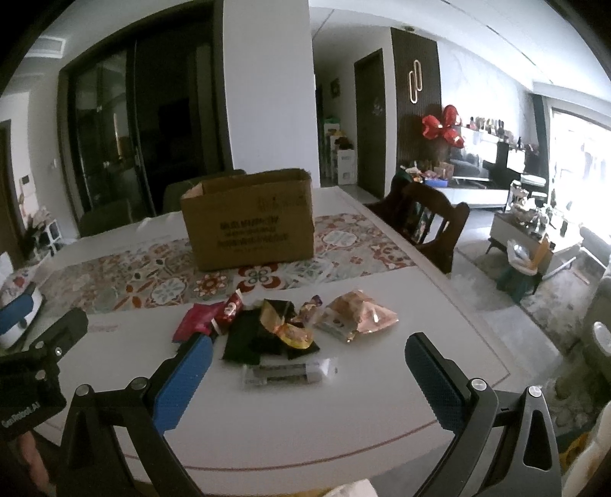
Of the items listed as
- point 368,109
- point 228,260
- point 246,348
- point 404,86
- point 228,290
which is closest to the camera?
point 246,348

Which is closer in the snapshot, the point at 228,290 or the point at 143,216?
the point at 228,290

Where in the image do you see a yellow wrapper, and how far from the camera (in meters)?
[296, 335], 0.262 meters

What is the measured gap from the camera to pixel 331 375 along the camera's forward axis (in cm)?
23.0

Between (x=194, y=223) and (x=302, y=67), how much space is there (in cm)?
147.4

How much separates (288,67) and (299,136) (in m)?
0.518

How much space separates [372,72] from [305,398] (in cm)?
348.9

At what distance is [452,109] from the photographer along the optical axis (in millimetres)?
2000

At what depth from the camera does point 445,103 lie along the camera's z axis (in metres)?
2.035

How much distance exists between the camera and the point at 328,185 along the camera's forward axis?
3623mm

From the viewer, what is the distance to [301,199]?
379 mm

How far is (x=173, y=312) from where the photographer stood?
0.337 metres

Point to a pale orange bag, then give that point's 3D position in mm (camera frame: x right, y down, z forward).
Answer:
[357, 315], at (57, 62, 274)

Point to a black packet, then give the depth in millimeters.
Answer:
[244, 340], 281 millimeters

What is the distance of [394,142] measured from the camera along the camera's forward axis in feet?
7.700

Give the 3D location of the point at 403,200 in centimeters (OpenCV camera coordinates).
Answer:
(33.1, -22.0, 76.7)

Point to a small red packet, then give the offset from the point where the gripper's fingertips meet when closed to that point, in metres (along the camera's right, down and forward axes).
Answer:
(228, 309), offset (-0.110, 0.025, 0.172)

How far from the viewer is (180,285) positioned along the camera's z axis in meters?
0.400

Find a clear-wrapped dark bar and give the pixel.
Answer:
(288, 373)

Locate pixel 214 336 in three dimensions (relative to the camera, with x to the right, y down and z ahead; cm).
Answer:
(-12.7, 9.8, 28.9)

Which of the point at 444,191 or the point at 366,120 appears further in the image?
the point at 366,120

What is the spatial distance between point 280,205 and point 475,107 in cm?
350.4
